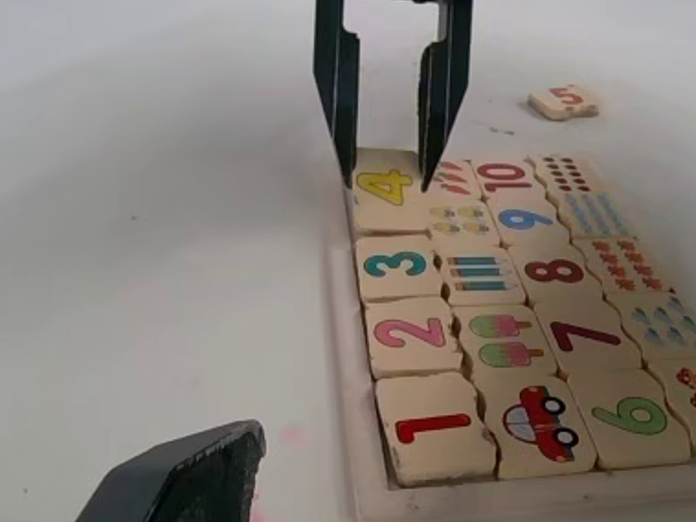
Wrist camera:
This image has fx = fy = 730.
Not the length, the width: how wide is the tile at pixel 437,440?
A) 3 centimeters
B) 4 centimeters
A

what's the real distance the tile at pixel 437,440 to the green digit at pixel 651,423
A) 6 centimeters
B) 4 centimeters
C) 3 centimeters
A

Depth estimate for the green digit at pixel 651,423, please.
A) 20 centimeters
B) 7 centimeters
C) 12 centimeters
A

